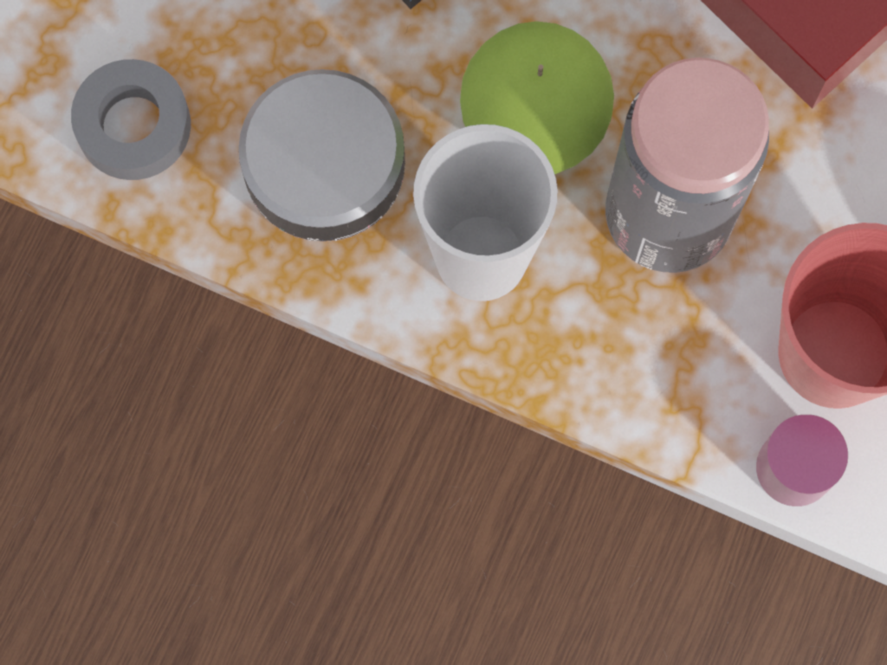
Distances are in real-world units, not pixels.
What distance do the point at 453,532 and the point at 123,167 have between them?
2.306 feet

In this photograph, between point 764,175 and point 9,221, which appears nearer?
point 764,175

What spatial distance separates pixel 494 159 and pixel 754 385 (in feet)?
0.603

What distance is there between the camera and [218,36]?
1.157m

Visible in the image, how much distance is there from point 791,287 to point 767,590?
0.751 m

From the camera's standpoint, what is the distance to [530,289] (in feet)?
3.686

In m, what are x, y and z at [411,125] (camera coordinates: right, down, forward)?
(-0.017, -0.110, 1.145)

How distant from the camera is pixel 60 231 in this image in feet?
5.949

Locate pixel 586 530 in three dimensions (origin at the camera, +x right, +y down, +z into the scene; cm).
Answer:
(11.6, 16.1, 175.4)

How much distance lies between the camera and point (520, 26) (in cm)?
109.5

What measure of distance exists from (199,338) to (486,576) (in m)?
0.308

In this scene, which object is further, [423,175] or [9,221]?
[9,221]

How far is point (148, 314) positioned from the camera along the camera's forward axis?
1796 millimetres

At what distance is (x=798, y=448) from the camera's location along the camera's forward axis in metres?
1.063

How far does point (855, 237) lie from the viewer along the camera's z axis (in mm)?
1041

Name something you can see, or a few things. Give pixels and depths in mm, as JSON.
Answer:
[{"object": "cup", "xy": [837, 318], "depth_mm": 1116}]

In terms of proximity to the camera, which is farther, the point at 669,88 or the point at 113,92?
the point at 113,92

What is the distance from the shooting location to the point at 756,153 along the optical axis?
38.83 inches
